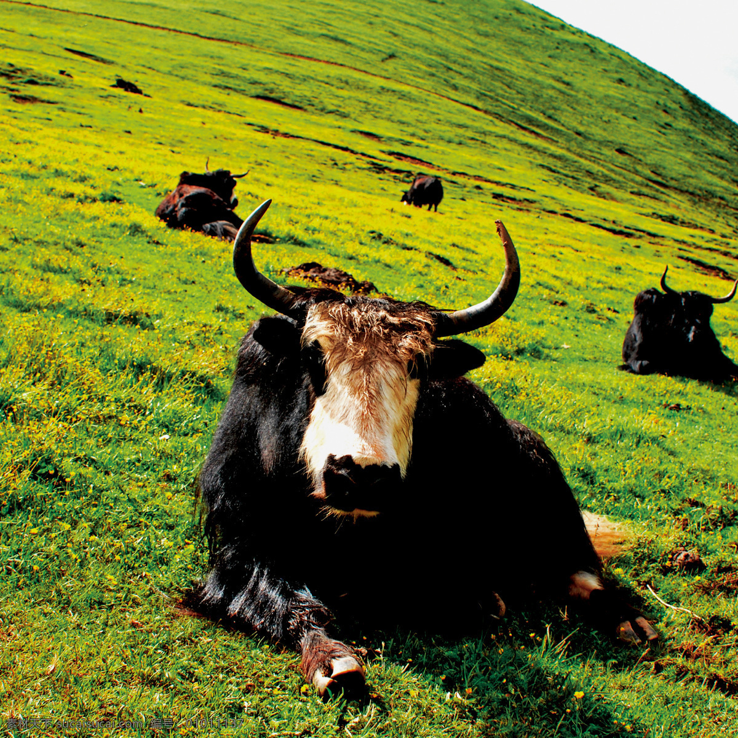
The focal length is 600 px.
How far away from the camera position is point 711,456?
8164 mm

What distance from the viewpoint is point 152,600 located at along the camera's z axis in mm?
3549

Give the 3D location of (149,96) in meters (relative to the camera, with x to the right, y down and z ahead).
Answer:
(-16.87, -20.94, 46.28)

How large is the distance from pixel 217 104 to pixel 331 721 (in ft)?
178

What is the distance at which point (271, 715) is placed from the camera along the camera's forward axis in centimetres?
292

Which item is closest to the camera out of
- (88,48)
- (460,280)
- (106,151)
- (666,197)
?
(460,280)

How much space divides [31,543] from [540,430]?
5.89m

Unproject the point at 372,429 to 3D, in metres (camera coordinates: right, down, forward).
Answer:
(0.02, 0.32, 3.16)

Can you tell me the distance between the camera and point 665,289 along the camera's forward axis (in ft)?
46.3

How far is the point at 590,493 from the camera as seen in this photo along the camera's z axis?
6332 millimetres

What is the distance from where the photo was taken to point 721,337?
18.5 m

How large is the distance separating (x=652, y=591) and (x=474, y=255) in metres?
16.5

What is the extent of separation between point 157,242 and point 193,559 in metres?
9.78

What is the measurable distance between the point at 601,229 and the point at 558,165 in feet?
105

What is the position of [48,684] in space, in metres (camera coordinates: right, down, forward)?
(-1.45, 1.43, 2.73)

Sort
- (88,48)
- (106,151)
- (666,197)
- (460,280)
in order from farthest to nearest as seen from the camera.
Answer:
(666,197), (88,48), (106,151), (460,280)

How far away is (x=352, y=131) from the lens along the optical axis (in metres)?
56.3

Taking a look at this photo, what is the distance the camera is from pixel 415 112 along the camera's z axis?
7369cm

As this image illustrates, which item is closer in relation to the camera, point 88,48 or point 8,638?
point 8,638

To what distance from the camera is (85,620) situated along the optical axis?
322 cm

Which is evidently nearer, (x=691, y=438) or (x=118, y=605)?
(x=118, y=605)

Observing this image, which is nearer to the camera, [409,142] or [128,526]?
[128,526]

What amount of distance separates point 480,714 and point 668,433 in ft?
21.8
